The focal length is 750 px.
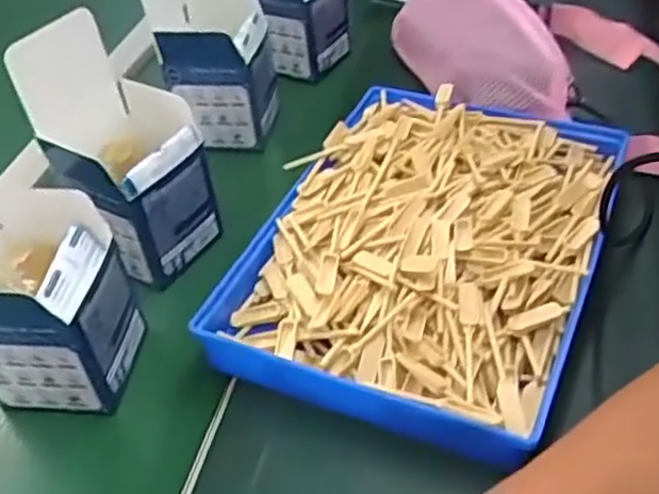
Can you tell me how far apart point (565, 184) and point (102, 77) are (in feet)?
1.20

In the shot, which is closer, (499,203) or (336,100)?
(499,203)

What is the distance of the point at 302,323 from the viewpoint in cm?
50.6

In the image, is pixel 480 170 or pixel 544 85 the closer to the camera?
pixel 480 170

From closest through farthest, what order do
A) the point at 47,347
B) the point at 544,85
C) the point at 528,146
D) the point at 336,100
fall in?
the point at 47,347 → the point at 528,146 → the point at 544,85 → the point at 336,100

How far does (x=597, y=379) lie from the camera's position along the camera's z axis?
0.56 m

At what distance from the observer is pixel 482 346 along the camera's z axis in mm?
481

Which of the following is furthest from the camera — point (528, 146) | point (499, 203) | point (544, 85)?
point (544, 85)

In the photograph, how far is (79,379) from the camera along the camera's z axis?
1.583 ft

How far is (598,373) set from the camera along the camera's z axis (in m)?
0.56

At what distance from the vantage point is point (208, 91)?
678 mm

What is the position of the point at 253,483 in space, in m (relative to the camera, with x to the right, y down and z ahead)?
(-0.045, 0.140, 0.448)

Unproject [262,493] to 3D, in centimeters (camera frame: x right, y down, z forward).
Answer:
(-3.9, 14.5, 44.5)

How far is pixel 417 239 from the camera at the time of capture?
1.746 feet

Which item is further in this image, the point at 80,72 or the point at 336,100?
the point at 336,100

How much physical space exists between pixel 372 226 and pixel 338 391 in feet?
0.46

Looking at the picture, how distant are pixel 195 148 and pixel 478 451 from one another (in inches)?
11.74

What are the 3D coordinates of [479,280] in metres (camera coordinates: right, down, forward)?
(0.101, 0.023, 0.506)

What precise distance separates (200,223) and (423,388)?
0.787ft

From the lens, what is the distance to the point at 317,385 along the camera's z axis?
18.55 inches

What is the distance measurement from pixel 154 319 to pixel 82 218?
111mm

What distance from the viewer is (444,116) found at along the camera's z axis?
640 millimetres

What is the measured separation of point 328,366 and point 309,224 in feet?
0.41
